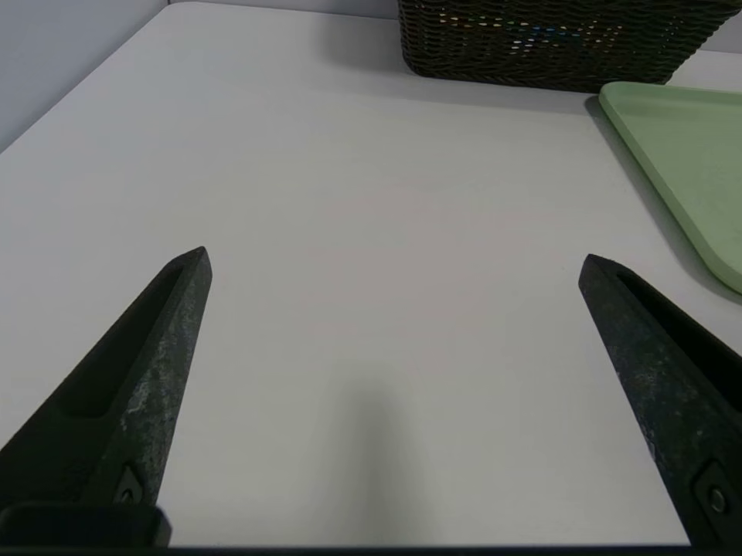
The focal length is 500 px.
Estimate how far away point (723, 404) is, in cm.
7.7
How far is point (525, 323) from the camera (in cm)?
23.8
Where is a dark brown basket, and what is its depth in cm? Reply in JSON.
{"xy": [571, 45], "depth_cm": 40.6}
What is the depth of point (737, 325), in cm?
24.6
